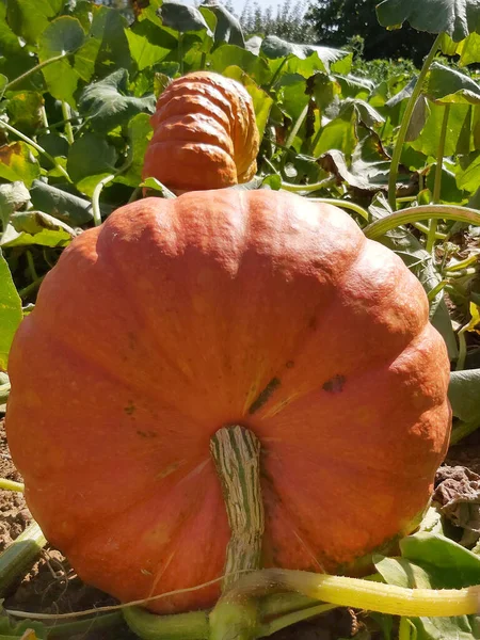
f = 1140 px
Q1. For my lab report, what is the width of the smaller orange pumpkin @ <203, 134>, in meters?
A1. Approximately 0.20 m.

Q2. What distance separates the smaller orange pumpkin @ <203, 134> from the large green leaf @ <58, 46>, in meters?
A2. I get 0.51 m.

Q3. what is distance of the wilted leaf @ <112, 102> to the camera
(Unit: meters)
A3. It's 1.95 m away.

